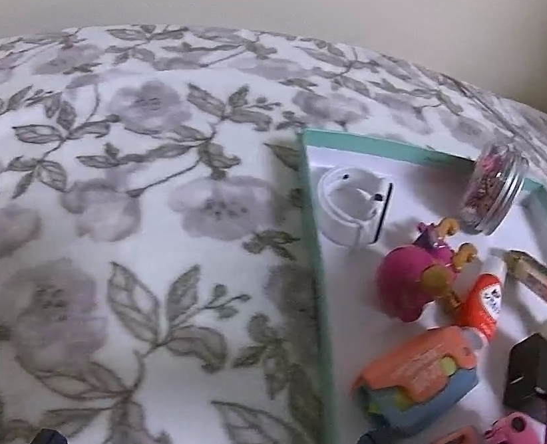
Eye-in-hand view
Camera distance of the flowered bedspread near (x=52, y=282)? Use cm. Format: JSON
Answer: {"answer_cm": 21.0}
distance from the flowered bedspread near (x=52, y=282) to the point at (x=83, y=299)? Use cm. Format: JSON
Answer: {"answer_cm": 2.5}
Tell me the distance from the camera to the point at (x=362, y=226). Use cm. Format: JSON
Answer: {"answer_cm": 23.8}
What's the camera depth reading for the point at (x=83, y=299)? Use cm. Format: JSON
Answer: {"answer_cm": 20.7}
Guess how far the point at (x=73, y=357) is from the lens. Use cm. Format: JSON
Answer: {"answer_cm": 18.4}
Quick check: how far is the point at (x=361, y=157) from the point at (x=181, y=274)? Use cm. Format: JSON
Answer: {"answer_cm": 16.1}
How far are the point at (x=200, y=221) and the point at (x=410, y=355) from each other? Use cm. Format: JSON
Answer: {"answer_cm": 14.7}
